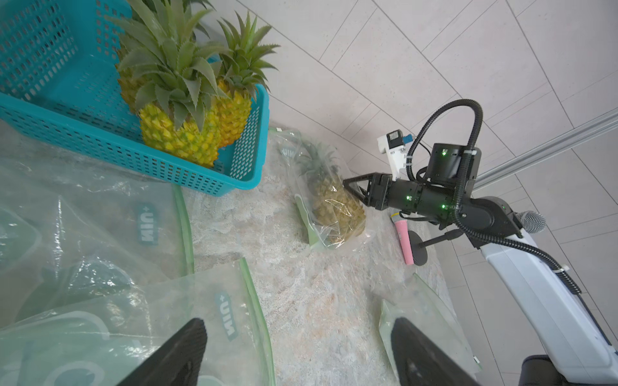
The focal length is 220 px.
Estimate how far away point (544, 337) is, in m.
0.312
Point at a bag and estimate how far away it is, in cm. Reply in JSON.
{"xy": [333, 213], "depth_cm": 44.6}
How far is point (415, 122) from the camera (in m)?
0.596
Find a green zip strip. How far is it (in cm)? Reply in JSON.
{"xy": [183, 216], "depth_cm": 35.5}
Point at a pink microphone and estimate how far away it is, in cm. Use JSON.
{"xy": [402, 232], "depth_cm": 69.1}
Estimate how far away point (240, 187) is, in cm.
32.7
